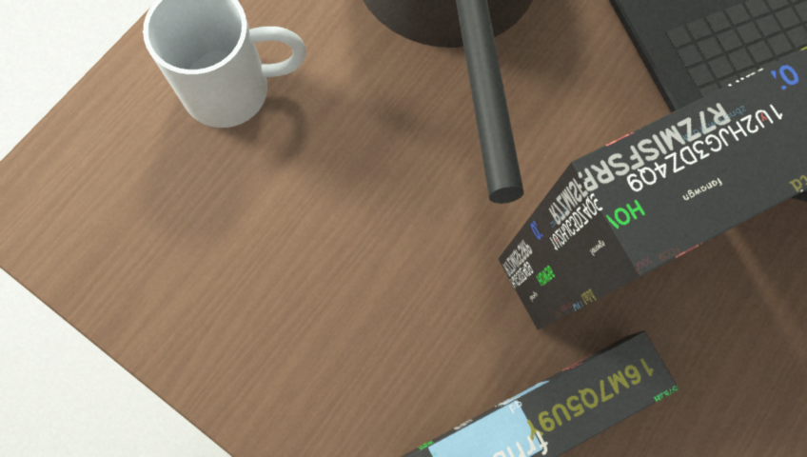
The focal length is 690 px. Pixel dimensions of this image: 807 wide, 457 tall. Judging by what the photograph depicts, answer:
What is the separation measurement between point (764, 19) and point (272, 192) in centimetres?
43.5

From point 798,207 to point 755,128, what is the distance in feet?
0.87

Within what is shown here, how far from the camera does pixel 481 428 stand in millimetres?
464

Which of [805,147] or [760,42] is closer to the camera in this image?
[805,147]

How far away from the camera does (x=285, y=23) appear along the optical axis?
579mm

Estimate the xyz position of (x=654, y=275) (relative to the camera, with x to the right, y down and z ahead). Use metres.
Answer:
(0.194, 0.036, 0.532)

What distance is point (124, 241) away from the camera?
0.53m

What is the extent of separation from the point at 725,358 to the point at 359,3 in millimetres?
409

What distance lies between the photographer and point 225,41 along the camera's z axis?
55.3cm

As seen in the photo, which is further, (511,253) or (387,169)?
(387,169)

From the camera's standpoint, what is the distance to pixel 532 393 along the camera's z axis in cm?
47.1

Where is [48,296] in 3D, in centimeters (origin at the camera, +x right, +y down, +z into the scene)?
(-26.6, 5.1, 51.4)

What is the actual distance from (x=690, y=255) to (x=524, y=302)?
0.457 ft

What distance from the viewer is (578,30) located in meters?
0.58

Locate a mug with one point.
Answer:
[206, 46]

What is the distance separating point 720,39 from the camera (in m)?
0.57

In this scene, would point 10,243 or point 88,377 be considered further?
point 88,377

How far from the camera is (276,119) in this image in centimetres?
55.6
